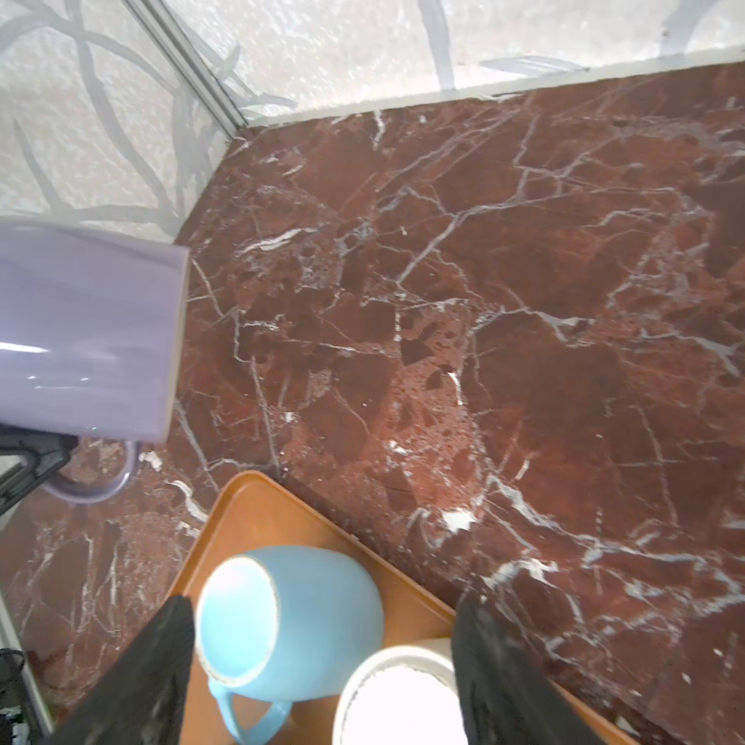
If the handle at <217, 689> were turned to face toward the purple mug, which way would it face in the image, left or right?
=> Left
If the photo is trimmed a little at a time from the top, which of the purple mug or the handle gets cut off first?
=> The purple mug
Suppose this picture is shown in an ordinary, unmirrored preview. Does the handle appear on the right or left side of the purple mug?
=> Right
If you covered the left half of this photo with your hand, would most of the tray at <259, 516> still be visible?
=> No
